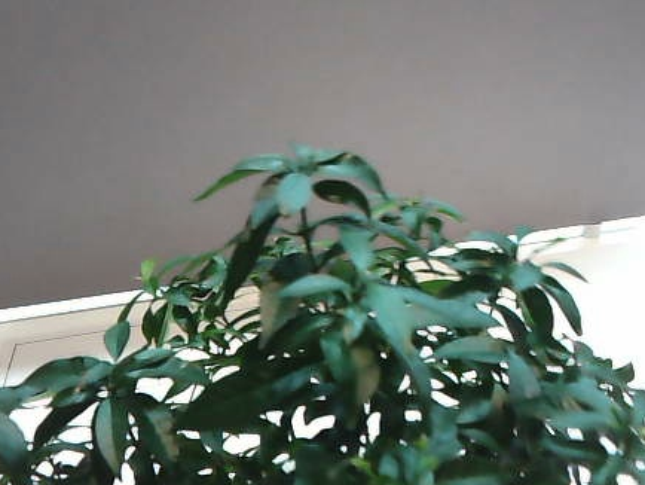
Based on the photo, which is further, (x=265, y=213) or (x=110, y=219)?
(x=110, y=219)

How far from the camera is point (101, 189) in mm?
694

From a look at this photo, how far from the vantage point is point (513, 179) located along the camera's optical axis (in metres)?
0.792

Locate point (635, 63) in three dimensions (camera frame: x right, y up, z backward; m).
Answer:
(0.353, 0.202, -0.754)

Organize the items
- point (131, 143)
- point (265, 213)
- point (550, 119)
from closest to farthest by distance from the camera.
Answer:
point (265, 213) < point (131, 143) < point (550, 119)

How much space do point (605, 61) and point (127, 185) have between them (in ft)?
1.753

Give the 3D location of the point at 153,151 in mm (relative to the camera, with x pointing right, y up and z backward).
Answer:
(-168, 91, -686)

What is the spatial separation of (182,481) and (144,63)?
50.7cm

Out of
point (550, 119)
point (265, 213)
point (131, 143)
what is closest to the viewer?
point (265, 213)

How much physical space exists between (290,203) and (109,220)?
556 millimetres

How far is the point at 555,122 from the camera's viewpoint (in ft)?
2.517

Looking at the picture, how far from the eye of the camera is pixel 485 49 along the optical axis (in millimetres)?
708

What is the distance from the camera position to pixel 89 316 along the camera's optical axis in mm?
751

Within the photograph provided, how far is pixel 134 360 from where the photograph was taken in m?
0.221

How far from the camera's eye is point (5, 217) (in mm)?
688

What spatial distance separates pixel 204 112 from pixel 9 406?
493 mm

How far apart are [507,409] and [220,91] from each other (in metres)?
0.527

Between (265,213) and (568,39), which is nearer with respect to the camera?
(265,213)

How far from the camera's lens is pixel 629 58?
750mm

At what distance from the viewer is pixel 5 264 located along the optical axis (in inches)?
28.02

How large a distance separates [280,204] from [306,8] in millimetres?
499

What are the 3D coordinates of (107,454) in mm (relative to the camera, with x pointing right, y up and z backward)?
(-63, -62, -200)

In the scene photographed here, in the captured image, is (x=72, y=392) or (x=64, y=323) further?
(x=64, y=323)
